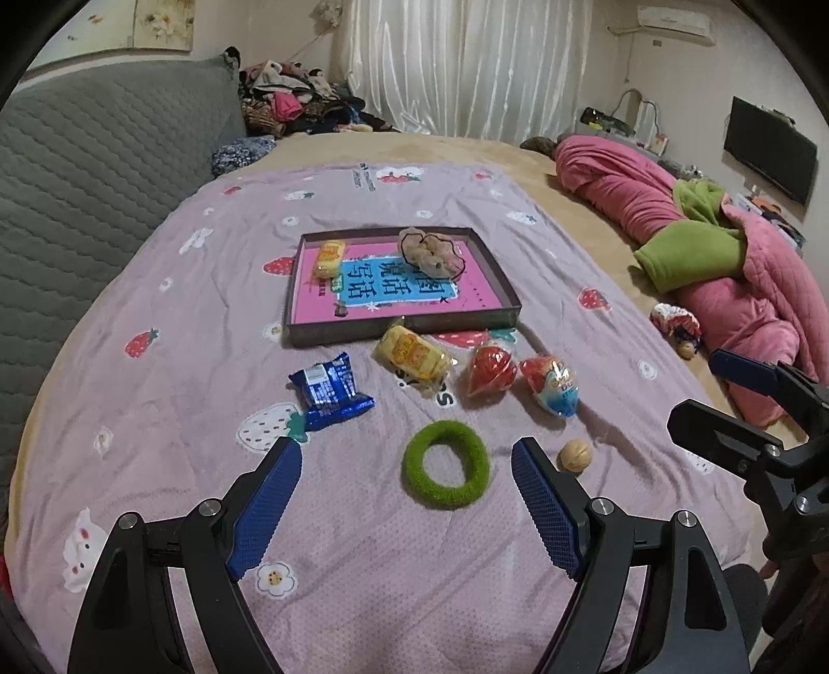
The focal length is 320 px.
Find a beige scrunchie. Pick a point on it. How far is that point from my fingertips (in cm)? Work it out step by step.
Where the fingertips would meet: at (409, 438), depth ≈ 13.1 cm
Beige scrunchie: at (430, 254), depth ≈ 46.0 cm
Ahead = object depth - fingertip depth = 46.0 - 13.1 = 32.9 cm
Right of the fingertips ≈ 3.1 cm
Down from the fingertips ≈ -18.4 cm
Straight-line distance = √(ahead² + right² + down²) = √(32.9² + 3.1² + (-18.4)²) = 37.8 cm
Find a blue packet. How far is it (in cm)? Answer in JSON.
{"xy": [332, 392], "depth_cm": 30.7}
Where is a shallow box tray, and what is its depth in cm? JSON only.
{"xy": [397, 296], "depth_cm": 44.6}
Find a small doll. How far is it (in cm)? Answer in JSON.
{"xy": [675, 324], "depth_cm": 41.9}
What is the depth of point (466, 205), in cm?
66.3
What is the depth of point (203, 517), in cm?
6.5
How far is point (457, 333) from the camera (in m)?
0.410
